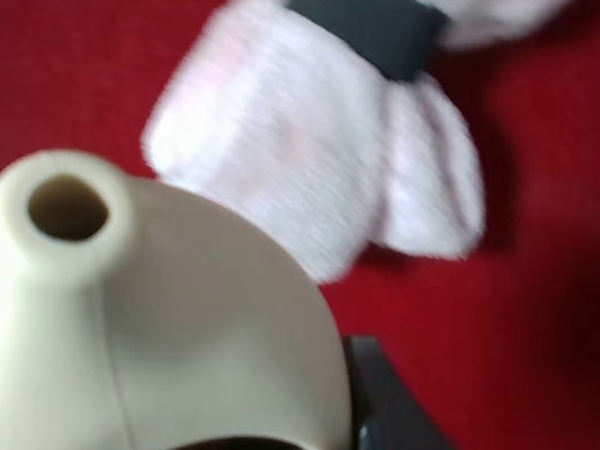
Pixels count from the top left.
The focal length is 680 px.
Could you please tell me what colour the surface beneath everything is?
The surface is red.
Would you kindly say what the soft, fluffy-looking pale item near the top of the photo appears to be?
It appears to be a piece of cloth, perhaps a small towel.
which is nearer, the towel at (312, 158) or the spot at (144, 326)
The spot at (144, 326).
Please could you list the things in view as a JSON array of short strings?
["white cloth", "smooth cream-coloured object with a round hole", "black block-like piece at the top", "dark piece at the bottom", "red surface"]
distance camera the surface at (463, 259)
29.2 cm.
